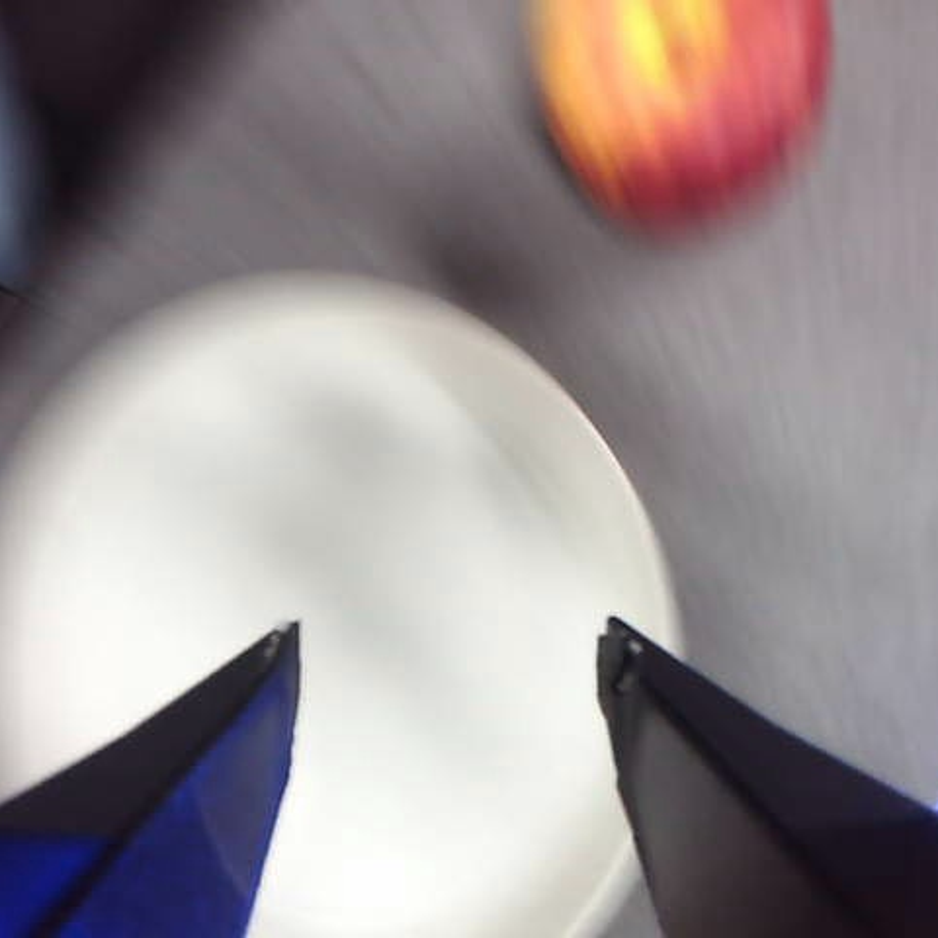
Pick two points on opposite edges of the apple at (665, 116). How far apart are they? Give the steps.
Real size: about 6.4 cm
Opposite edges: (546, 116), (817, 116)
Size in pixels = 817 - 546 = 271 px
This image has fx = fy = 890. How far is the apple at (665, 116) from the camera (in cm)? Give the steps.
Distance = focal length * real size / size in pixels = 890 * 6.4 / 271 = 21.0 cm
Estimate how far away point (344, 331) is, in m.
0.290
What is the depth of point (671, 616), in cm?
24.9
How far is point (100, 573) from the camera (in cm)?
29.2
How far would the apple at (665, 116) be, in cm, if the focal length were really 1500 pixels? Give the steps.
Distance = focal length * real size / size in pixels = 1500 * 6.4 / 271 = 35.4 cm
